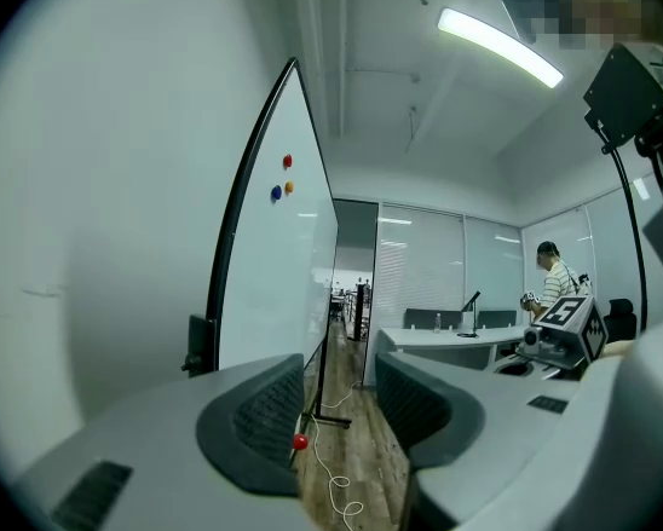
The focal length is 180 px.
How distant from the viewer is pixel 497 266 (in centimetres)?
188.6

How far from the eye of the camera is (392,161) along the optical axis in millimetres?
2104

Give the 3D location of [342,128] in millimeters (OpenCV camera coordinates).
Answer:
(131, -1808, 2072)

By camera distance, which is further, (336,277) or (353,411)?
(336,277)

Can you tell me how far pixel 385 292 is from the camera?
202.6 centimetres

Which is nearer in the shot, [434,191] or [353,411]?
[353,411]

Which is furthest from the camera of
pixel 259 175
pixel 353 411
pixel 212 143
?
pixel 353 411

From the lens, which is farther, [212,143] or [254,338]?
[212,143]

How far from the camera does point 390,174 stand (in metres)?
2.09

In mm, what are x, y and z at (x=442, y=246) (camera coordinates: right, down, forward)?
(1339, -235, 1985)

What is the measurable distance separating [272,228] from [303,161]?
0.812 feet

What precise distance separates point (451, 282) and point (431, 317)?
49.9 cm

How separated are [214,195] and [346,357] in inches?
104.80

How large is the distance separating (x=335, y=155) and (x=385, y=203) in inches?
36.41

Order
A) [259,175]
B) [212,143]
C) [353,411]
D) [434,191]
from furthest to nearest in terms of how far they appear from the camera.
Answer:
[434,191]
[353,411]
[212,143]
[259,175]

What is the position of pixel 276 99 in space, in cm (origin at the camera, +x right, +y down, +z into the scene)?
(-10.4, -30.0, 25.8)

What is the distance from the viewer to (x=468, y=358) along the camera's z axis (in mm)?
1743

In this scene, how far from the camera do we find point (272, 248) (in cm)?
36.8

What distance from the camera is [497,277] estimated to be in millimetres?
1877

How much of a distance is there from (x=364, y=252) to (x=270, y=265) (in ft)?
6.29

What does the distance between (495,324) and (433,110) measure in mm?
2779

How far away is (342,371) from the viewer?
224.0 centimetres

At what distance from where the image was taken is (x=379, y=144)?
7.018 feet
